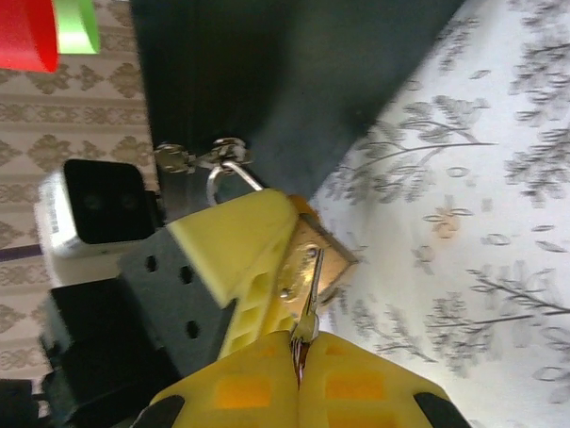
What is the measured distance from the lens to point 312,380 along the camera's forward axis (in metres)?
0.068

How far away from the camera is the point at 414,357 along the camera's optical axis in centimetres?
13.2

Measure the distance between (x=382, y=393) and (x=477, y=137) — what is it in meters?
0.073

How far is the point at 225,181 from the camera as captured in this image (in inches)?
6.48

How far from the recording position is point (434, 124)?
116 mm

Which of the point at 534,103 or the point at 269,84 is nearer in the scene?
the point at 534,103

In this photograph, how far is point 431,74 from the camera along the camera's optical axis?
0.117m

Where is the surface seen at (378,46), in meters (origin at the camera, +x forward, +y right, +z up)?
(0.111, 0.029, 0.051)

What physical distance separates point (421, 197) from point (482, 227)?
0.028 meters

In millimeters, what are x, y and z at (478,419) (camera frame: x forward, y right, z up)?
(104, 56, -59)

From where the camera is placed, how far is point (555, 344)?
0.081m

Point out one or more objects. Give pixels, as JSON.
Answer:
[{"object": "key", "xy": [307, 303]}]

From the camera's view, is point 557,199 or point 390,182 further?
point 390,182

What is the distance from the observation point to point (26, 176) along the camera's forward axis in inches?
25.50

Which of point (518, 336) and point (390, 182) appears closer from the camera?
point (518, 336)

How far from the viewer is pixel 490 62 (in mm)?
95

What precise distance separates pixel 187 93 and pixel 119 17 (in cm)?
73.7

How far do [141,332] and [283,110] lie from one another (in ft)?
0.327
